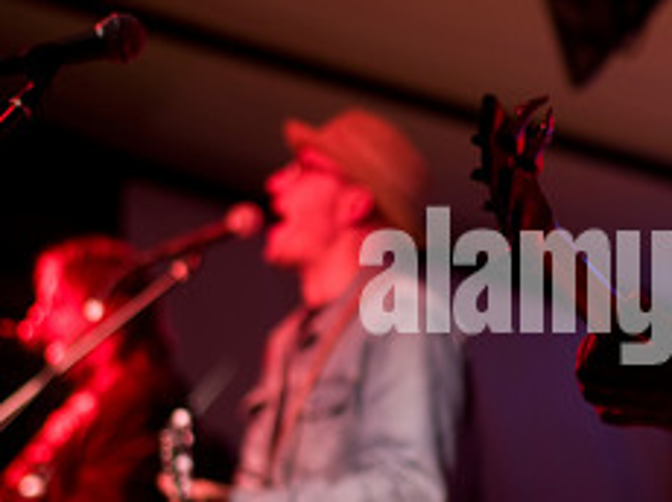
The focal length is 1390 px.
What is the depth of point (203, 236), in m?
3.681
